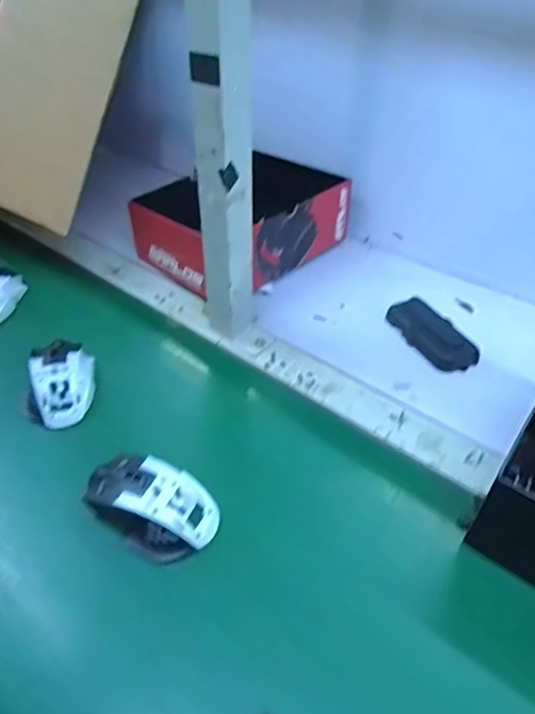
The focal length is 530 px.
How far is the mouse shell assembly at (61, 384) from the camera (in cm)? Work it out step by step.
Edge pixels: (61, 339), (61, 430)
Physical size ≈ 9.5 cm
Size in the image = 430 − 339 = 91 px
Depth = focal length × physical size ÷ size in the image = 530 × 9.5 ÷ 91 = 55.3 cm
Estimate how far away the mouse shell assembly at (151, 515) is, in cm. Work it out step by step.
Edge pixels: (101, 464), (205, 547)
Physical size ≈ 11.1 cm
Size in the image = √((205 − 101)² + (547 − 464)²) = 133 px
Depth = focal length × physical size ÷ size in the image = 530 × 11.1 ÷ 133 = 44.2 cm
